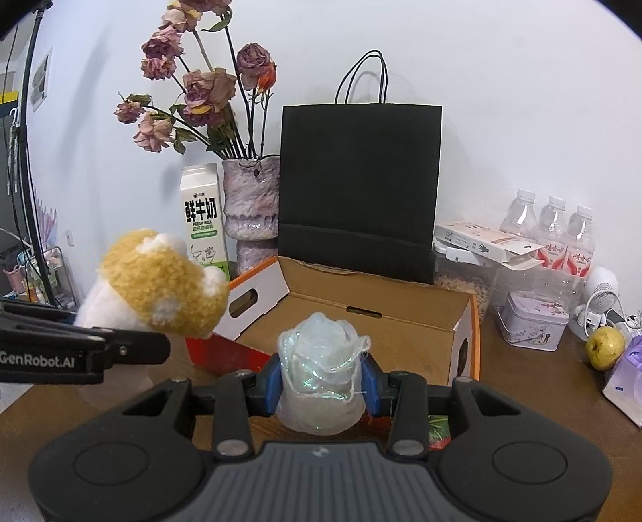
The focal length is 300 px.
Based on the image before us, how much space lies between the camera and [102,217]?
0.905 metres

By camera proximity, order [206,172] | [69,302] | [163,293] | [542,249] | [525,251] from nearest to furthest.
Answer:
[163,293] → [525,251] → [542,249] → [206,172] → [69,302]

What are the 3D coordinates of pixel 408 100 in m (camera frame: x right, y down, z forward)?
(0.149, -0.326, 0.425)

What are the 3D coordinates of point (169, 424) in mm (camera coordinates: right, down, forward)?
(-37, 33, 61)

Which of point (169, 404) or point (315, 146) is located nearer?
point (169, 404)

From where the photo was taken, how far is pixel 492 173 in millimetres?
421

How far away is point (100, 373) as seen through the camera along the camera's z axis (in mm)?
95

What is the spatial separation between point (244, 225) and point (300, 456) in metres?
0.492

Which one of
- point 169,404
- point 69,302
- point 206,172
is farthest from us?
point 69,302

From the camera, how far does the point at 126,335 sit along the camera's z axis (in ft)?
0.423

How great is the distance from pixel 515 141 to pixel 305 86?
1.296 ft

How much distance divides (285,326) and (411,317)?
0.192 meters

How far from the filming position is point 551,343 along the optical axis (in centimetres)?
36.2

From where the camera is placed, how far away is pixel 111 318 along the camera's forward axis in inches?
5.19

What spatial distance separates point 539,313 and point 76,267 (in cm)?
184.6

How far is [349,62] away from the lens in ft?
1.400

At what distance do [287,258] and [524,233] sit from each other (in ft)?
1.340

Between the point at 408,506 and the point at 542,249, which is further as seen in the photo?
the point at 542,249

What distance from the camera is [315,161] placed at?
42.8 centimetres

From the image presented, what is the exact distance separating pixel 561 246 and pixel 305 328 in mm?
473

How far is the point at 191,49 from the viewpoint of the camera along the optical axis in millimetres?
501

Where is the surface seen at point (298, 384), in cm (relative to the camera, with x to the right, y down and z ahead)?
(-1.0, 3.9, 11.9)

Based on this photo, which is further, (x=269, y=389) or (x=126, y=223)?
(x=126, y=223)
